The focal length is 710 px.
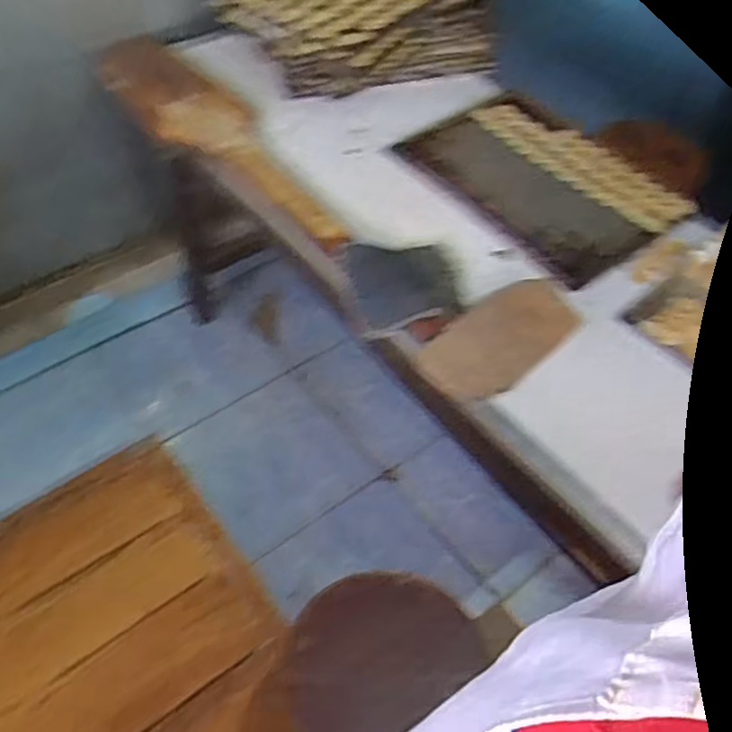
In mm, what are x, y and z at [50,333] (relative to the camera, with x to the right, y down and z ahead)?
(-811, -84, 1816)

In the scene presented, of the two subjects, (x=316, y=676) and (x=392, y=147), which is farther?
(x=392, y=147)

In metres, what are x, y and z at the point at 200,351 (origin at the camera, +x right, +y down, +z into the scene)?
(-0.482, -0.043, 2.053)

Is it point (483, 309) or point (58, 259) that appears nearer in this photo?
point (483, 309)

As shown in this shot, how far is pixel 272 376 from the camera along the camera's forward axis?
79.24 inches

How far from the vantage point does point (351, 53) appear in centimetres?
126.6

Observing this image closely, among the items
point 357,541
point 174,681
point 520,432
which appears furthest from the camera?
point 357,541

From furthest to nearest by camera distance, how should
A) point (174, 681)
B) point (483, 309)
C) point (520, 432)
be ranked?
point (174, 681)
point (483, 309)
point (520, 432)

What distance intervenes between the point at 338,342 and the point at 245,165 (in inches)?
32.88

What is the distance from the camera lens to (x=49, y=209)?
166.0cm

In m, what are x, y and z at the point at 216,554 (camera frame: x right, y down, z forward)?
(-0.325, 0.409, 1.535)

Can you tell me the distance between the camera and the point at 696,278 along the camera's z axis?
3.648 ft

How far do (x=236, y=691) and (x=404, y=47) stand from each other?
1253 mm

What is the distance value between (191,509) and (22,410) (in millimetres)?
628

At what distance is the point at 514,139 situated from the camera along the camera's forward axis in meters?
1.371

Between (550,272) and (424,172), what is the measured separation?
334 millimetres

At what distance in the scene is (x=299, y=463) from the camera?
176.1 centimetres

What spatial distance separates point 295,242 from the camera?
1.102 meters

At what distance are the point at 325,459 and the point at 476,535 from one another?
41.2 cm

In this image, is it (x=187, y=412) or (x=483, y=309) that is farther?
(x=187, y=412)

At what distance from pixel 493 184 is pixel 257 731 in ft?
3.493

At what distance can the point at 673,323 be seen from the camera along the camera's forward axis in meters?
1.057

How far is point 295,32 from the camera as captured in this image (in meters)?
1.265
